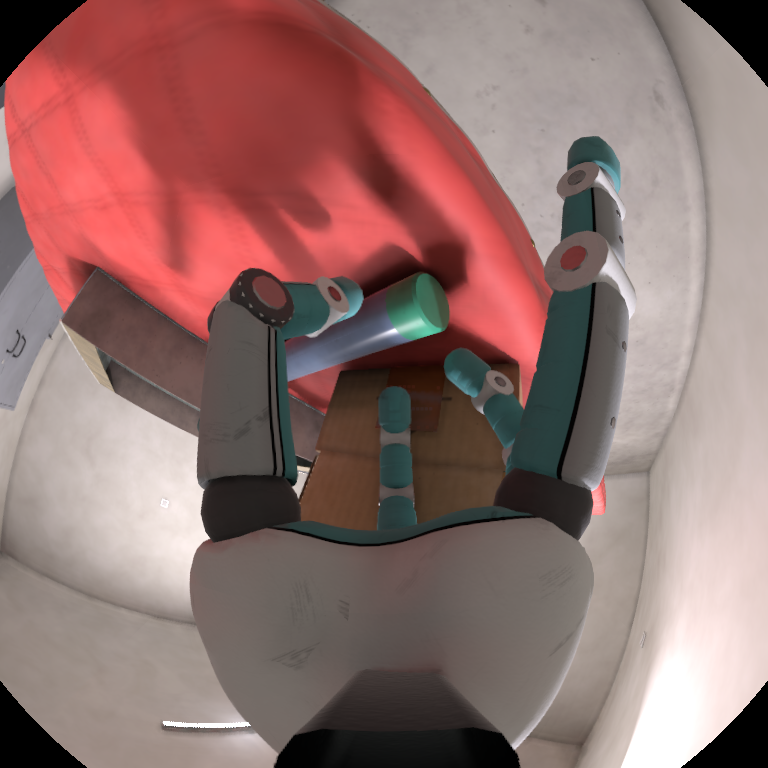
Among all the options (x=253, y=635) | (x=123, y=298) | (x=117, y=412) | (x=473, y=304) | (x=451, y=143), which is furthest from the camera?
(x=117, y=412)

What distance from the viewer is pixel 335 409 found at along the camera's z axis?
246mm

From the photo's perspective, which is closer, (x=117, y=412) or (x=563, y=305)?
(x=563, y=305)

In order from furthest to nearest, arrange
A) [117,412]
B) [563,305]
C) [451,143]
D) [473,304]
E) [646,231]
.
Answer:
1. [117,412]
2. [646,231]
3. [473,304]
4. [451,143]
5. [563,305]

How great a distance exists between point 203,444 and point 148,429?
3.290 metres

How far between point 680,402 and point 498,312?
1.351 meters

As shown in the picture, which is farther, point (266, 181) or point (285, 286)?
point (266, 181)

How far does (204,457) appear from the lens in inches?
1.69

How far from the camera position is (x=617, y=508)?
1.738 m

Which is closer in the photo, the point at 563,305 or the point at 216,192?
the point at 563,305

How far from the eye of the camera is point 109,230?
5.41 inches

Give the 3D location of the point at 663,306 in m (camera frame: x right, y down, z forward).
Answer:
(0.750, -0.208, 0.509)

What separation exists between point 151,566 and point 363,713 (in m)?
3.627

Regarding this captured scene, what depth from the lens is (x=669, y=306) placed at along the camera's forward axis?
498mm

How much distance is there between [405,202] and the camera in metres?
0.110

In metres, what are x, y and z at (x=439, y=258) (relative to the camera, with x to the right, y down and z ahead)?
(0.027, -0.062, 0.134)

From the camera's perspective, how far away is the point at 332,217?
125 millimetres

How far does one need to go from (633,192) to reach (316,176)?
61.9cm

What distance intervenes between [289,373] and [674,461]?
66.24 inches

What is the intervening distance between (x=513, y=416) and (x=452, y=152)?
0.121m

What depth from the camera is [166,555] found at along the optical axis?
82.70 inches

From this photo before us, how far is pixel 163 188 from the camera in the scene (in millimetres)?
109

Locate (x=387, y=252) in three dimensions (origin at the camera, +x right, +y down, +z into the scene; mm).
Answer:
(2, -67, 138)
